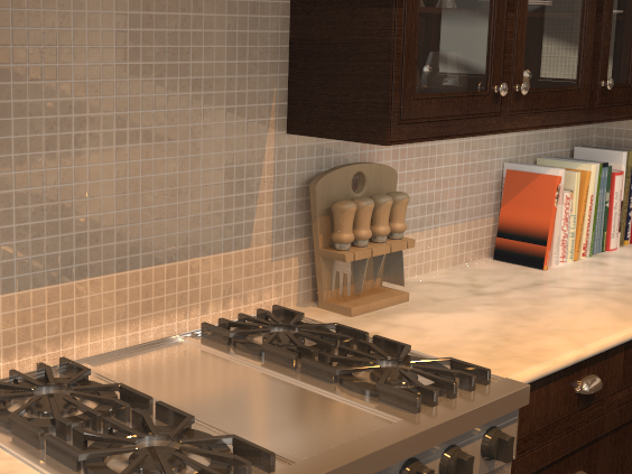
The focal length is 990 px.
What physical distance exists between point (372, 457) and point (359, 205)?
0.88 m

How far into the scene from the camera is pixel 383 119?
6.97ft

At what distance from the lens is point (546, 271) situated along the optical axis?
9.56 ft

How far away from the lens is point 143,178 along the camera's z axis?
203 cm

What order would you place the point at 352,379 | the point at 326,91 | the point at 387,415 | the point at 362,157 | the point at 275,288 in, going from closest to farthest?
the point at 387,415 < the point at 352,379 < the point at 326,91 < the point at 275,288 < the point at 362,157

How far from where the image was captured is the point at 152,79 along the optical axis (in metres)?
2.00

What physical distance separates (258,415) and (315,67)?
852 millimetres

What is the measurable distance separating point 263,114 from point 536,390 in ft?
2.75

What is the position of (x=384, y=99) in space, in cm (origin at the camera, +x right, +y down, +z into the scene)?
(14, -29, 212)

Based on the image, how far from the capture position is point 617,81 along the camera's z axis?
2.86 meters

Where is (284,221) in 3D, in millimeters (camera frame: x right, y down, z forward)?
(-77, -38, 2365)

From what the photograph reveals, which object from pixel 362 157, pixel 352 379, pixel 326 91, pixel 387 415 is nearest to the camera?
pixel 387 415

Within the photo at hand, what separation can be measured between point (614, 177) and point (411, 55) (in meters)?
1.27

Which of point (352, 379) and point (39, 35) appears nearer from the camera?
point (39, 35)

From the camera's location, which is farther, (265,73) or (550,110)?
(550,110)

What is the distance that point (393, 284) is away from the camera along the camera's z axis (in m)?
2.55

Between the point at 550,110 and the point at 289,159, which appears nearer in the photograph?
the point at 289,159

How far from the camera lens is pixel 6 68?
1746mm

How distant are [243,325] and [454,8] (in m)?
0.85

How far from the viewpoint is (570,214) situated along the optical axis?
119 inches

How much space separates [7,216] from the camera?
1.80 m

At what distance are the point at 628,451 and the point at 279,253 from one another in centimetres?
99

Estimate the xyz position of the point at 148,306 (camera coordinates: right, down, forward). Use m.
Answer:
(-0.36, 0.15, 2.10)
